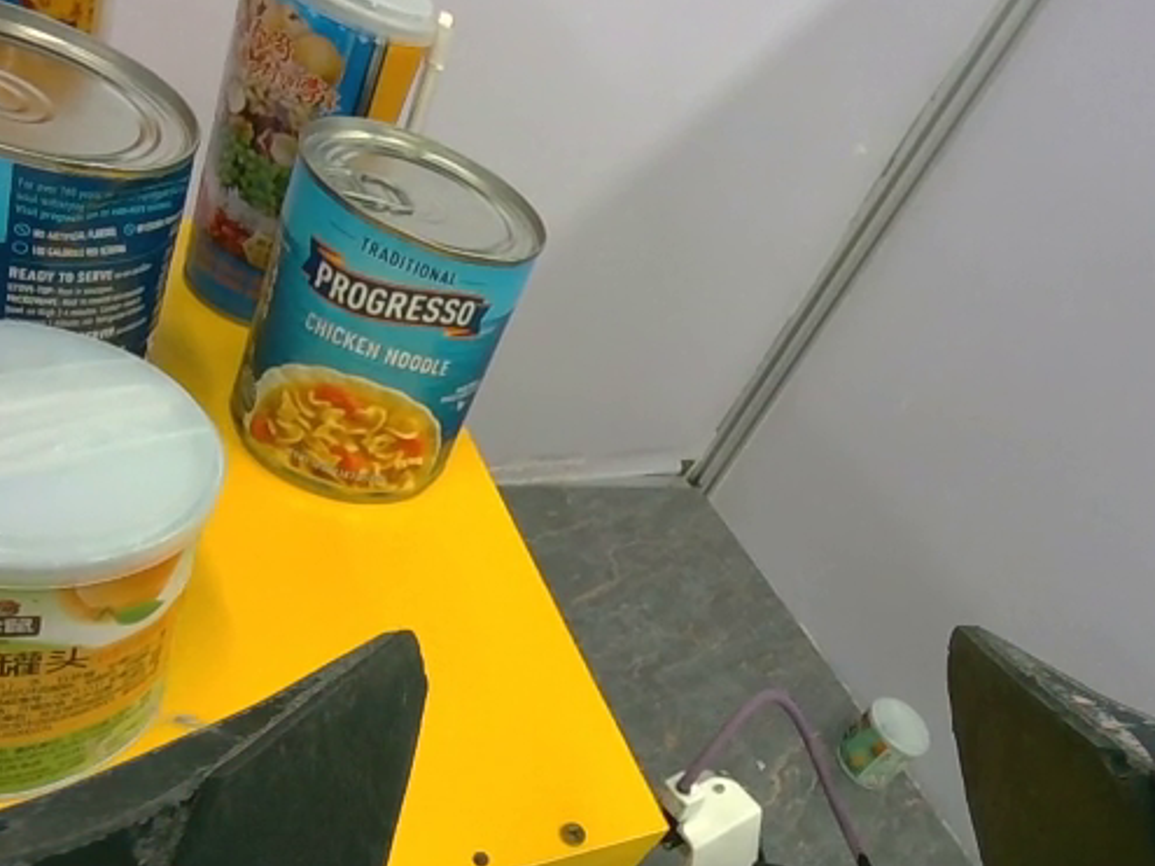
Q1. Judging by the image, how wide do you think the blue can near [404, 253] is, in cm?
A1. 7.7

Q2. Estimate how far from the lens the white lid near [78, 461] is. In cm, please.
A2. 18.7

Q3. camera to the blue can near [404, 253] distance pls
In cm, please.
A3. 28.1

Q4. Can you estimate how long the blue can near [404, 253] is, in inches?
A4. 5.2

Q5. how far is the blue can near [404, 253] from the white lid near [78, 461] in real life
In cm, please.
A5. 12.4

